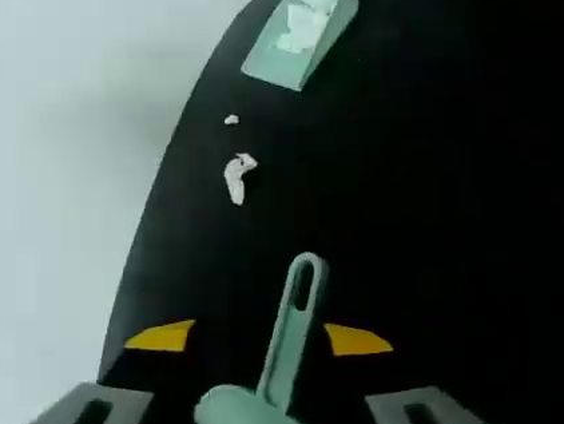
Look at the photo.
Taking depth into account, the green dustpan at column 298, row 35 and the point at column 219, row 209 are 7.9 in apart.
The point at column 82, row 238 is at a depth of 15.6 in.
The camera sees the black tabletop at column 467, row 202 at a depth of 3.9 in.
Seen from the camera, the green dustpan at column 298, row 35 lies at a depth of 10.3 in.
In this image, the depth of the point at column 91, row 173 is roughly 16.3 in.
